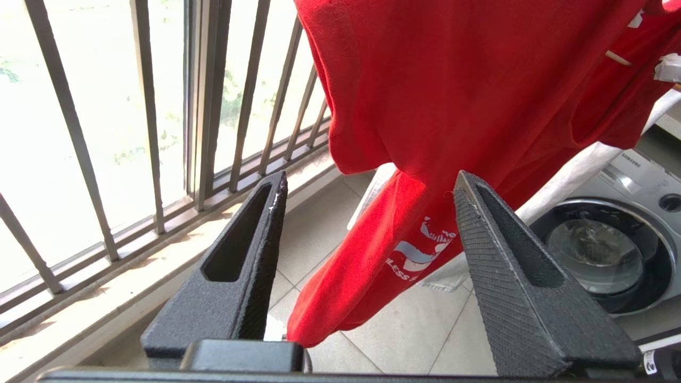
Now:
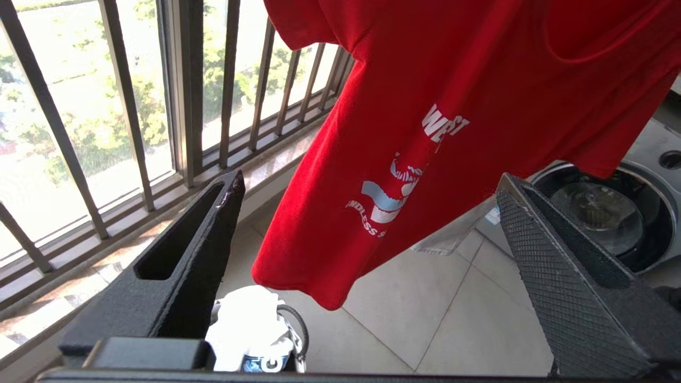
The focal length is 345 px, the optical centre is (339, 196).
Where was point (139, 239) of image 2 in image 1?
[147, 260]
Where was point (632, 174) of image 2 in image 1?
[631, 213]
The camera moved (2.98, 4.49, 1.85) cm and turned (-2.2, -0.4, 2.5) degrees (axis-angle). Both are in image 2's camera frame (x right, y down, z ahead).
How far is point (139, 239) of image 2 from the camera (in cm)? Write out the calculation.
Same point in image 1: (147, 260)
Lens distortion: small
With the camera's turn undone = (147, 260) rotated by (2.2, 0.4, -2.5) degrees = (154, 254)
Disparity in x = 154 - 139 = 15 px
Pixels from centre = 154 - 339 = -185 px
Depth = (focal length · move right - pixels from centre · move ahead) / disparity = (345 · 2.98 - (-185) · 1.85) / 15 = (1028.1 - (-342.25)) / 15 = 1370.35 / 15 = 91.4 cm
